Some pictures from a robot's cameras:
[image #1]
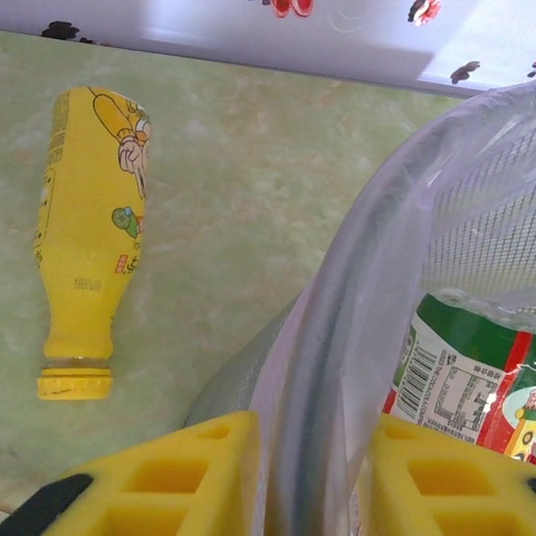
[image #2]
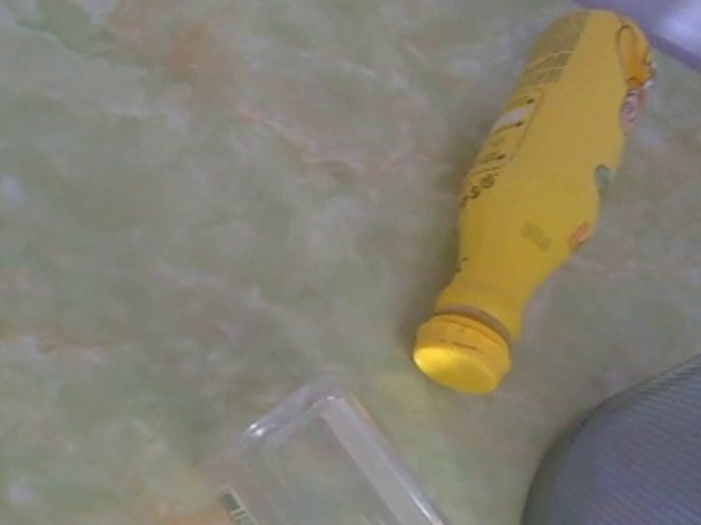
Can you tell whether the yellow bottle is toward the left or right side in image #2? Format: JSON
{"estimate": "right"}
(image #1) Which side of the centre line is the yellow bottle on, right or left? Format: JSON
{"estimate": "left"}
